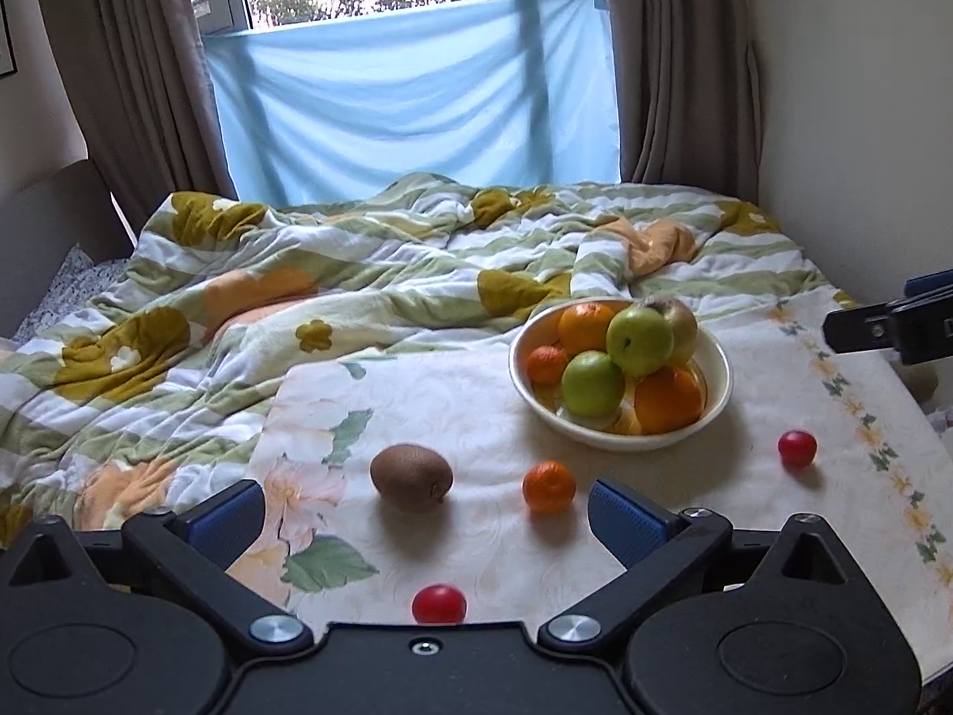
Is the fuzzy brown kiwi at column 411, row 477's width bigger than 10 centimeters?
no
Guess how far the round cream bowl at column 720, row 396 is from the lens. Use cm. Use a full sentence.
Relative to the camera, the round cream bowl at column 720, row 396 sits at a depth of 36.2 centimeters.
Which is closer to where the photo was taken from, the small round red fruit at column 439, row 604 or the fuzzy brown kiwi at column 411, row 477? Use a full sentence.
Weighing the small round red fruit at column 439, row 604 against the fuzzy brown kiwi at column 411, row 477 for camera distance, the nearer is the small round red fruit.
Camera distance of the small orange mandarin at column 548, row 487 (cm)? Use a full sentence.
From the viewpoint of this photo, the small orange mandarin at column 548, row 487 is 32.7 centimeters away.
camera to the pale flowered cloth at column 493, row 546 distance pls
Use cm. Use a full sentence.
In this image, the depth of the pale flowered cloth at column 493, row 546 is roughly 32.8 centimeters.
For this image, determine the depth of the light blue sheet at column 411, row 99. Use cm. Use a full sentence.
In this image, the depth of the light blue sheet at column 411, row 99 is roughly 143.1 centimeters.
